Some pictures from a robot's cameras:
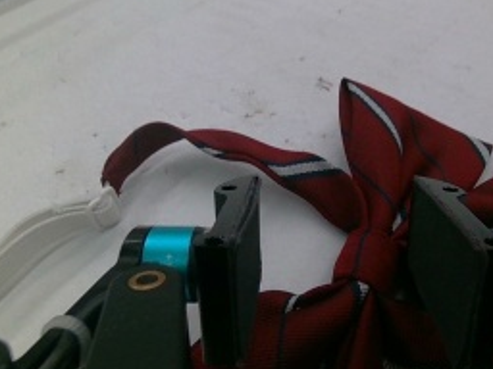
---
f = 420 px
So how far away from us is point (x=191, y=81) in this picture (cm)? 18.8 cm
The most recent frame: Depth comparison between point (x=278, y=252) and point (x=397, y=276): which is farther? Point (x=278, y=252)
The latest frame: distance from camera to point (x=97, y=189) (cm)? 15.7 cm
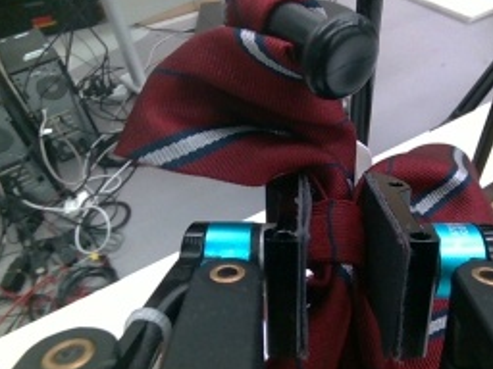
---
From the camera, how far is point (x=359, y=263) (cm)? 9.4 cm
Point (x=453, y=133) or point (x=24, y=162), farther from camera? Point (x=24, y=162)
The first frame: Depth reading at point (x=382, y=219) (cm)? 10.4 cm
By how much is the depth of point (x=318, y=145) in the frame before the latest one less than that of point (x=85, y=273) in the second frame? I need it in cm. 98.2 cm
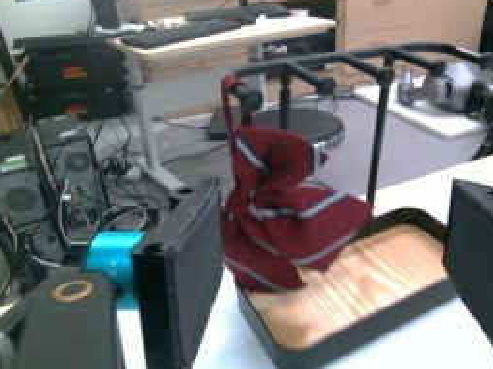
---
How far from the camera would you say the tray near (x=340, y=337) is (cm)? 28.0 cm
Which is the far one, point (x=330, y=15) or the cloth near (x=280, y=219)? Point (x=330, y=15)
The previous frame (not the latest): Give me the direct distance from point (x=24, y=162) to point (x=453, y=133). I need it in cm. 120.3 cm
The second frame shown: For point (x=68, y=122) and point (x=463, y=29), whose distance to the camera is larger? Point (x=463, y=29)
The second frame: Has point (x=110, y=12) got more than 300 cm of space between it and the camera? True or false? False
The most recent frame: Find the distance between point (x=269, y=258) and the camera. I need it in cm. 29.3 cm
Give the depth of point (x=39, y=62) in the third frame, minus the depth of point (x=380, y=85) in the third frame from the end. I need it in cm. 228.0 cm
